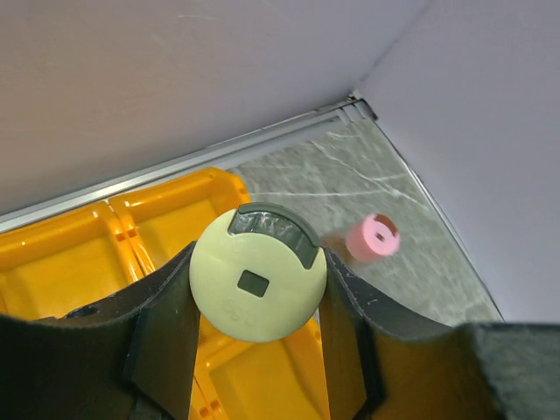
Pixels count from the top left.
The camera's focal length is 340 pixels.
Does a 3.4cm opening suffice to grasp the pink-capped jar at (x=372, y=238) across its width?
nope
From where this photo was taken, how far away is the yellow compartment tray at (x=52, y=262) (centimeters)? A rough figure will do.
33cm
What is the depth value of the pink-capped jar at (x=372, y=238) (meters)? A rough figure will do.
0.36m
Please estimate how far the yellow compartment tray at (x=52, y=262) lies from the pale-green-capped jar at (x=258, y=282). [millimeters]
302mm
